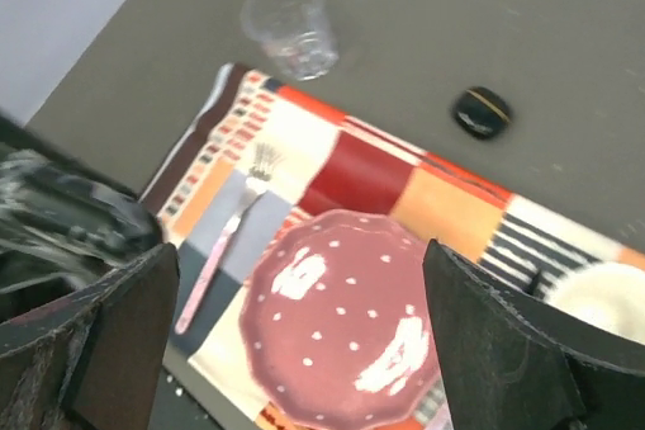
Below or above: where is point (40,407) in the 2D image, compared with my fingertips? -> Below.
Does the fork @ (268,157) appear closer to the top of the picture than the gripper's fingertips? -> Yes.
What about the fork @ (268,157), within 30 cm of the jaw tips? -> No.
